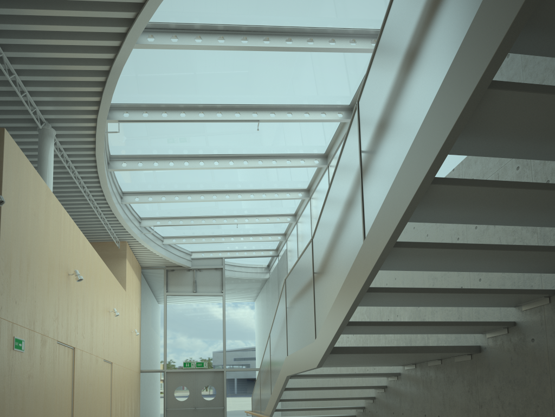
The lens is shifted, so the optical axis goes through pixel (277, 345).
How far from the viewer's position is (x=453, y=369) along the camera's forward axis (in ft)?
15.8

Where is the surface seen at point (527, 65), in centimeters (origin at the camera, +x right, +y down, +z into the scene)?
(201, -225, 369)

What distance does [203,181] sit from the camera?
1049cm

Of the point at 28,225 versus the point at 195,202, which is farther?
the point at 195,202

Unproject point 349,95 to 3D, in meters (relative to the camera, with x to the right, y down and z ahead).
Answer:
(1.20, -4.20, 7.72)

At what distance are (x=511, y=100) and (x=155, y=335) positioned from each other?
47.7 ft

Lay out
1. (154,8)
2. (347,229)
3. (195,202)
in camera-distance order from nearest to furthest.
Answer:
(347,229) → (154,8) → (195,202)

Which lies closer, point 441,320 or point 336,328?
point 336,328

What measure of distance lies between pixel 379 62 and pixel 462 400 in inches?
127

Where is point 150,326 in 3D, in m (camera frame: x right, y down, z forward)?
(-4.28, -0.67, 15.50)

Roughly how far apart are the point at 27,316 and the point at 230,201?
23.8 feet

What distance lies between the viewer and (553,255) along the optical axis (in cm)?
295

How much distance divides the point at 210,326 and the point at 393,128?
13.6 m

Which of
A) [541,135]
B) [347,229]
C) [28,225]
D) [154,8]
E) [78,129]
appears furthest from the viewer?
[78,129]

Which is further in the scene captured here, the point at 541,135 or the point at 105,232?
the point at 105,232

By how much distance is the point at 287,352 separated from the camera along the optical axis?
229 inches

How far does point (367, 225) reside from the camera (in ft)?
9.64

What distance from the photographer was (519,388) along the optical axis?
3815 millimetres

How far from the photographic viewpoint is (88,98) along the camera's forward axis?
639cm

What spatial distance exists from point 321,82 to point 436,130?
6183 millimetres

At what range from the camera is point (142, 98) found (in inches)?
286

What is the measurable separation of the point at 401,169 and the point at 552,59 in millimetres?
2144

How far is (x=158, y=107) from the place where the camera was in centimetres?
752
